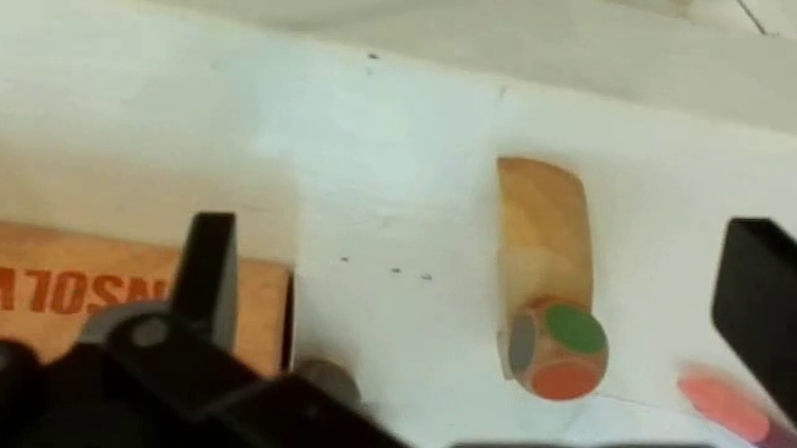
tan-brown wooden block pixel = (546, 227)
